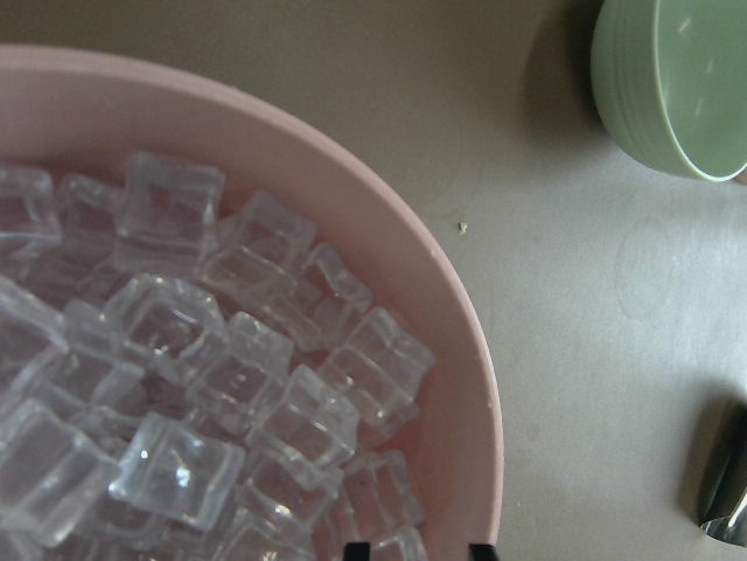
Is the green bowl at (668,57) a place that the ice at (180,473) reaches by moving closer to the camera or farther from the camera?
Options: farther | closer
farther
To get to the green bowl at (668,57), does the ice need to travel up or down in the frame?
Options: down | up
up
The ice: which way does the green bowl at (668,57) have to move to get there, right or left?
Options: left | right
left
